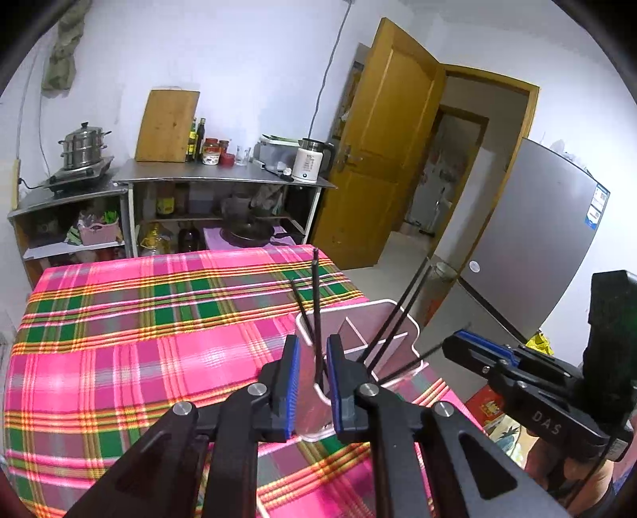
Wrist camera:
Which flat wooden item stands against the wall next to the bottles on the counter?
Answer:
A cutting board
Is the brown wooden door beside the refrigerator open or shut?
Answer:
Open
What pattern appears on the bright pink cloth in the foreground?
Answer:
Plaid
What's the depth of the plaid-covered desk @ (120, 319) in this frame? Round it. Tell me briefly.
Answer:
Somewhere near 31 cm.
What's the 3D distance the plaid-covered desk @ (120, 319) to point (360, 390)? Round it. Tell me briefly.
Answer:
41 cm or so.
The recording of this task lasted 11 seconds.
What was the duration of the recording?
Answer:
11 seconds
